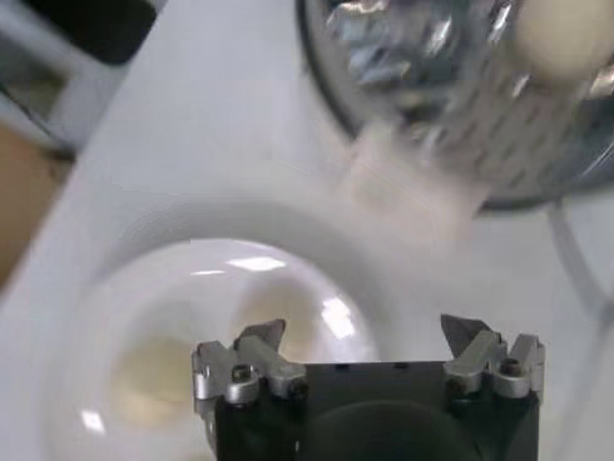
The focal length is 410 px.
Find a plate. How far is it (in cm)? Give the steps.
Location: (207, 287)
Endpoints: (47, 434), (319, 272)
Size in the image = √((319 − 47)² + (434 − 272)²) = 317 px
Real size ≈ 28.7 cm
Distance = focal length × real size ÷ size in the image = 410 × 28.7 ÷ 317 = 37.1 cm
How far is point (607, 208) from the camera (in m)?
0.49
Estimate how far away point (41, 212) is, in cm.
105.8
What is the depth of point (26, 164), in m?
1.05
